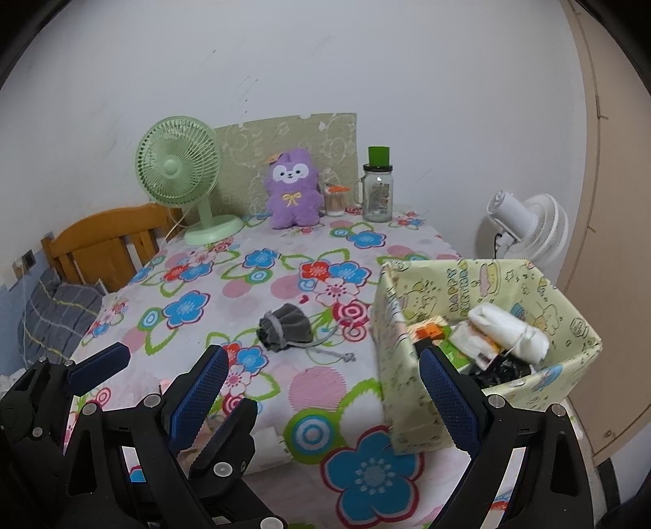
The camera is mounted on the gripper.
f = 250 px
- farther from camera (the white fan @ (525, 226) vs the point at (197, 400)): The white fan @ (525, 226).
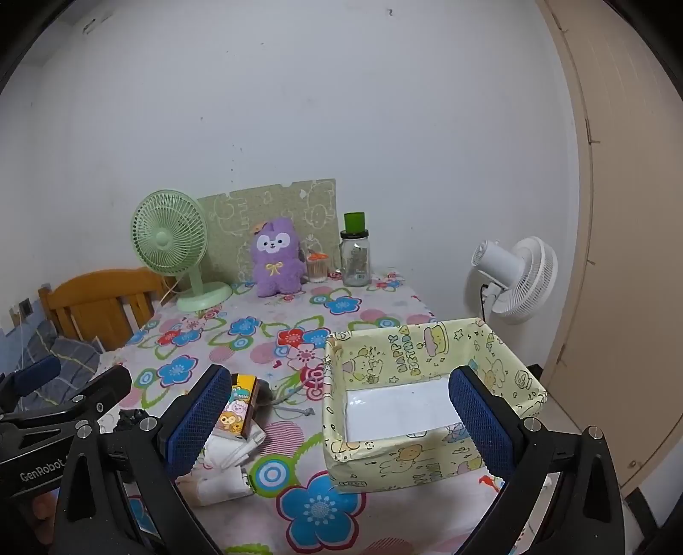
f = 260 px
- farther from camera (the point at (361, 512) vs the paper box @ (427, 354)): The paper box @ (427, 354).
